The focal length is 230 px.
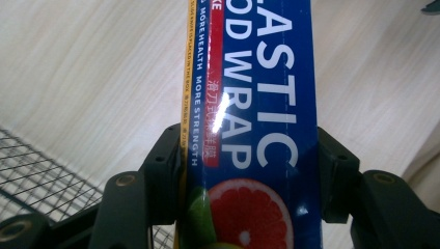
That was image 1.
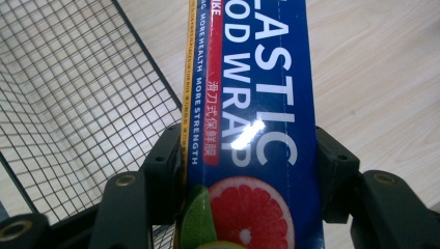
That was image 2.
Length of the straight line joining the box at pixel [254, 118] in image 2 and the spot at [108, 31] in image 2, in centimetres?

25.5 cm

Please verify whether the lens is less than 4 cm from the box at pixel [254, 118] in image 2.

no

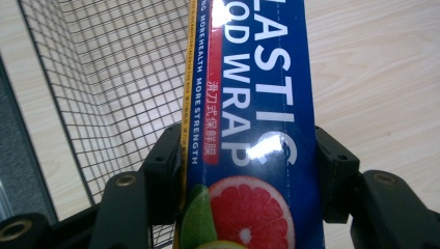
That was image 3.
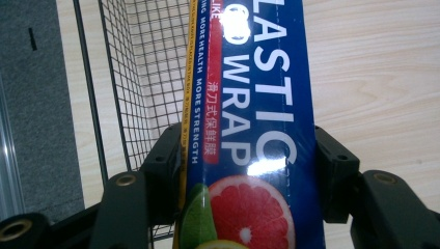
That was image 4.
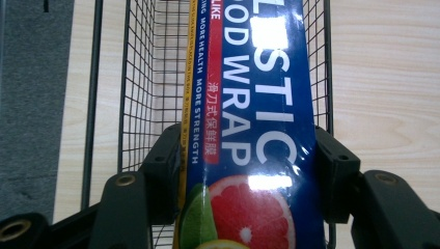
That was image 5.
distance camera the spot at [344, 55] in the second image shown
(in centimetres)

27.6 cm

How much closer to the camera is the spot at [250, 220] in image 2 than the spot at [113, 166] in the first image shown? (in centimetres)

16.0 cm

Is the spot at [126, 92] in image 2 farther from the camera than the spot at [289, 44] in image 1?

yes

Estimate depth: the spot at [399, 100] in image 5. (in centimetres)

24.9 cm

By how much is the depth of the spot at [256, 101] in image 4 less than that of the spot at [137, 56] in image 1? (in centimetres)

14.9 cm

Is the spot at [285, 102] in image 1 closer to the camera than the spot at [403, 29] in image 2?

yes

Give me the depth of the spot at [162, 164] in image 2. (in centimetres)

7.1 cm

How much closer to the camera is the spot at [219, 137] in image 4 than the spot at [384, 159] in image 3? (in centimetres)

19.3 cm

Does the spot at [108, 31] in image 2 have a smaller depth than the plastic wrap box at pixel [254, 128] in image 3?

no

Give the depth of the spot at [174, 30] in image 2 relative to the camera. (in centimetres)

26.8 cm

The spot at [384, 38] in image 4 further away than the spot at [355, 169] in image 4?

yes

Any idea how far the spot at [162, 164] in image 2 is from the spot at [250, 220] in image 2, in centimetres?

3.4 cm

